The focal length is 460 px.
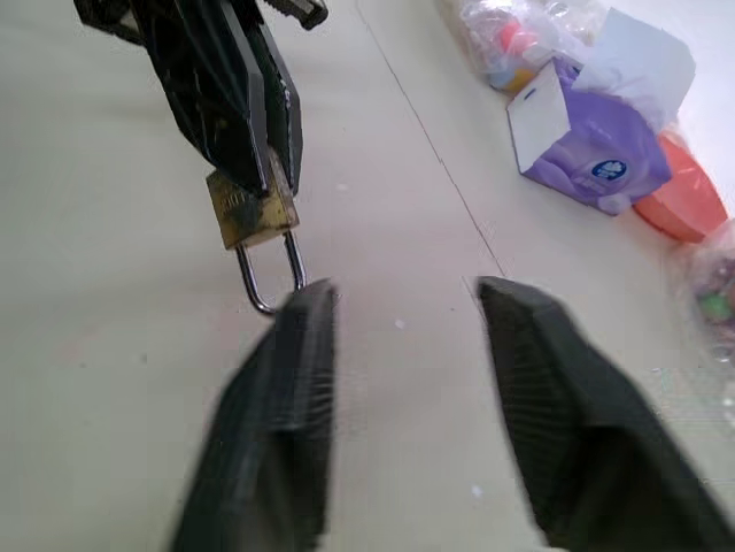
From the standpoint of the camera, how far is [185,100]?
0.119 metres

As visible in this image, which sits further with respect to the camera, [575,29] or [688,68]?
[575,29]

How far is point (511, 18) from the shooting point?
39.6cm

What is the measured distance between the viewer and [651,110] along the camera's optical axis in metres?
0.354

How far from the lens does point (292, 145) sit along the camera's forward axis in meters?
0.132

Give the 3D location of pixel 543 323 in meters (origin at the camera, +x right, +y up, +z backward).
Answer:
(0.029, -0.008, -0.072)

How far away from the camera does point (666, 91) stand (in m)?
0.345

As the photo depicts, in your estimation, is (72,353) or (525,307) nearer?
(525,307)

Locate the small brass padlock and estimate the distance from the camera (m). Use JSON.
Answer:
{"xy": [254, 209], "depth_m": 0.125}

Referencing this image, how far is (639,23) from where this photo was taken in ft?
1.068

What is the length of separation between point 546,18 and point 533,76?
0.166 ft

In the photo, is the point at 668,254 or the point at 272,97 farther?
the point at 668,254

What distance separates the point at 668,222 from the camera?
1.339 ft

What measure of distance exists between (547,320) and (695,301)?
387mm

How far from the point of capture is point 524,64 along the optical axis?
0.378 metres

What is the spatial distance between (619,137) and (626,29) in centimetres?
7.6

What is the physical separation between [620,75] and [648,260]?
16.8 centimetres

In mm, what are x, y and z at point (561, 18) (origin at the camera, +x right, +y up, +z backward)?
(200, 257, -450)
